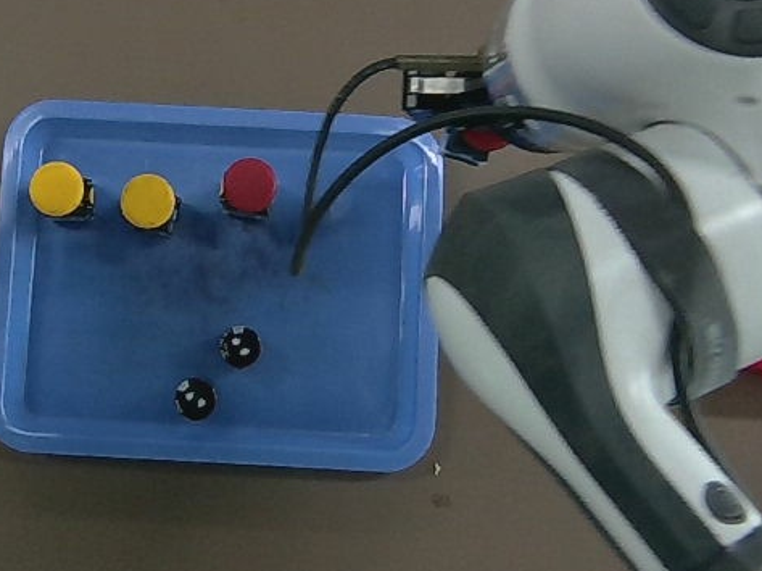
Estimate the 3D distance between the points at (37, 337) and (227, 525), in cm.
20.2
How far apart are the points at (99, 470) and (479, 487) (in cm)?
28.9
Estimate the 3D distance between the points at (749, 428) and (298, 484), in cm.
34.6
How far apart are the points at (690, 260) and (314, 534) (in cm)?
52.8
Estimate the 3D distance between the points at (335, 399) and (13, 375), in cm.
24.5
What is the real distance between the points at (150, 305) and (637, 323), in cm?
51.6
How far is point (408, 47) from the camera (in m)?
0.876
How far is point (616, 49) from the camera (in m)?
0.380
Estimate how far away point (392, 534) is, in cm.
83.6
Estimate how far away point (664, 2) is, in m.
0.353
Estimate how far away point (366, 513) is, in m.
0.837
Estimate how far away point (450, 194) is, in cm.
85.6
